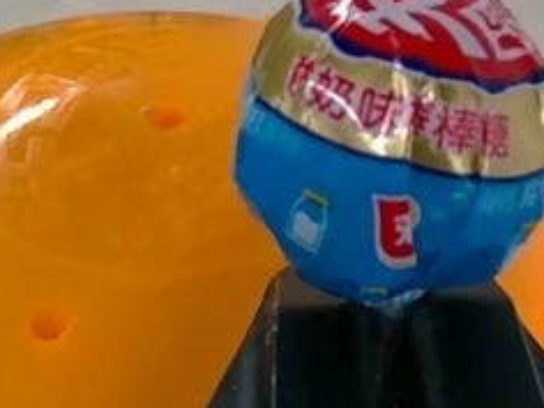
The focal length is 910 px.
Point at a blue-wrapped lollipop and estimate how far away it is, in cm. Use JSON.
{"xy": [409, 141], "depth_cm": 7.1}
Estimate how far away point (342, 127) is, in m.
0.072
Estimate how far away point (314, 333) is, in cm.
7.4
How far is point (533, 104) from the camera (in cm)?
7.6
